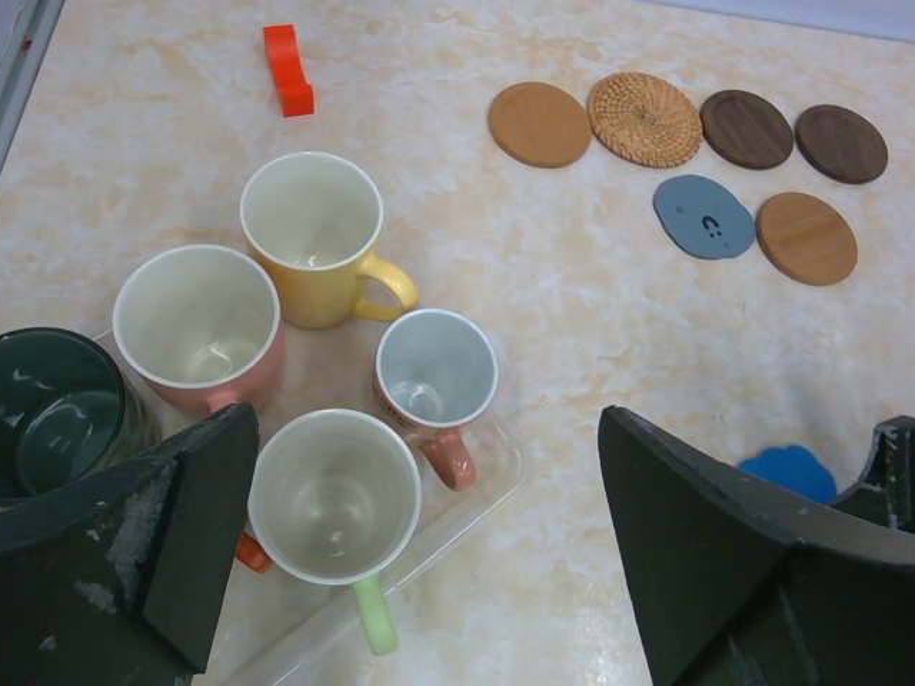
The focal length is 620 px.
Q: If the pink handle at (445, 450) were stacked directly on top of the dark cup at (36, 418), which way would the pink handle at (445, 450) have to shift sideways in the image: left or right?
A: left
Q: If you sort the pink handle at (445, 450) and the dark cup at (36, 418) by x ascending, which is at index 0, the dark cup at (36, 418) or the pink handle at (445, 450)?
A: the dark cup
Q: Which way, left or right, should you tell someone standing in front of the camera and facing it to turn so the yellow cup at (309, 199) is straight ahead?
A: right
